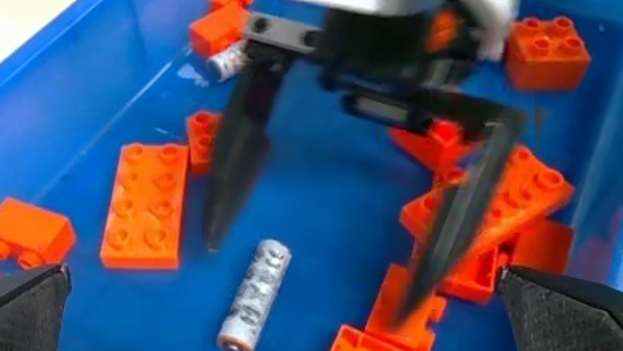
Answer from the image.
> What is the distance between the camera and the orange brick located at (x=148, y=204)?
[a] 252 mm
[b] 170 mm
[a]
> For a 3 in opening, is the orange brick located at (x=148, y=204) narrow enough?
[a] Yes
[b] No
[a]
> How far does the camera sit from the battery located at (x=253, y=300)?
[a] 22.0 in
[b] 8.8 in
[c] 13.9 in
[b]
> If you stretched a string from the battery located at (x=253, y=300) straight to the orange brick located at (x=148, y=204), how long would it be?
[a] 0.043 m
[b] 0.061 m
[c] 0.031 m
[b]
